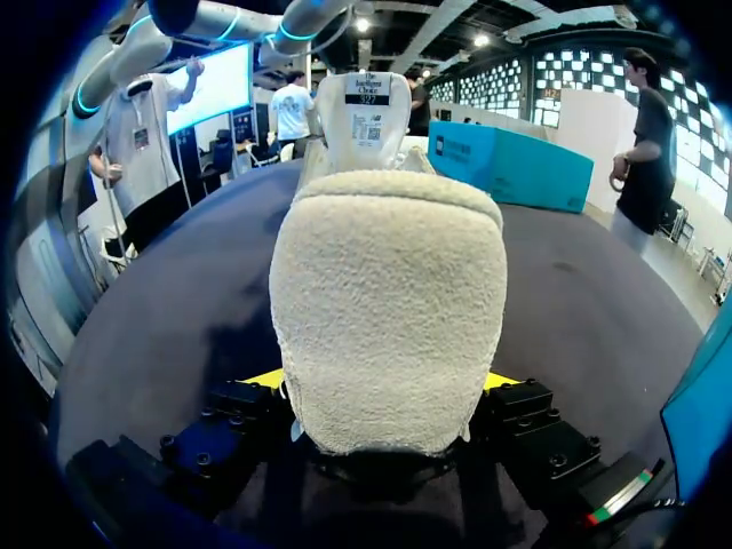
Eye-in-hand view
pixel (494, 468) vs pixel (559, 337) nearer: Pixel (494, 468)
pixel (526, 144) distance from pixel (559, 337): 14 inches
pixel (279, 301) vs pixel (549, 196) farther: Pixel (549, 196)
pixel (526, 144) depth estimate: 12 inches
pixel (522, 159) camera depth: 13 inches
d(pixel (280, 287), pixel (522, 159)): 18 inches
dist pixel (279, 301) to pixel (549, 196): 21 inches
